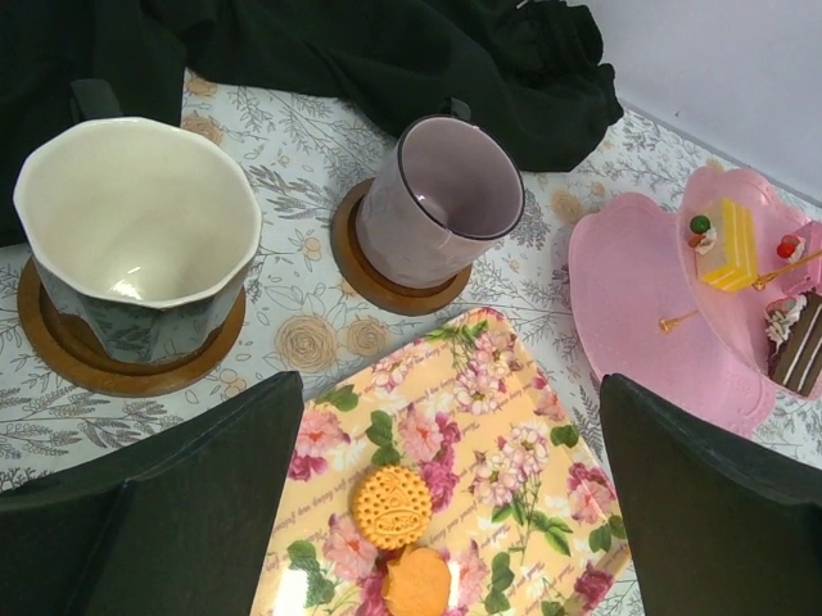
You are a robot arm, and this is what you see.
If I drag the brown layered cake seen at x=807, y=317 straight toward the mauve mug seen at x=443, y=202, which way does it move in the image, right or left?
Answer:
left
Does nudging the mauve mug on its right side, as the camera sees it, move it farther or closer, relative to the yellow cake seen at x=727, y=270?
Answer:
farther
